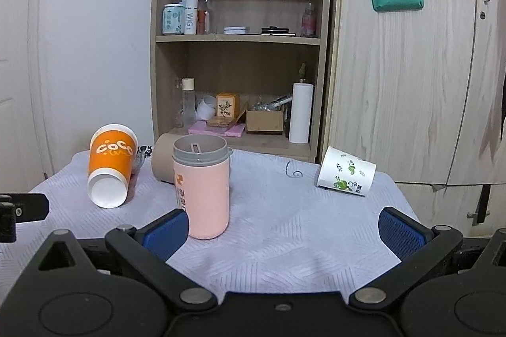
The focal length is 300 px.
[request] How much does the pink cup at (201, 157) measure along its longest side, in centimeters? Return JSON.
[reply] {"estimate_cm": 11.8}
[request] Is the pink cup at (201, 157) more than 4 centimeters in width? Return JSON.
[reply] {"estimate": true}
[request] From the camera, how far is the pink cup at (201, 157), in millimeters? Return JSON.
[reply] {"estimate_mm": 280}
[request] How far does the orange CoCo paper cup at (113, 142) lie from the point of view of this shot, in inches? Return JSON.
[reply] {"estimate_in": 15.5}
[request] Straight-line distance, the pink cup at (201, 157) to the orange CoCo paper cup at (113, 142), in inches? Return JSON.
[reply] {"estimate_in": 8.2}
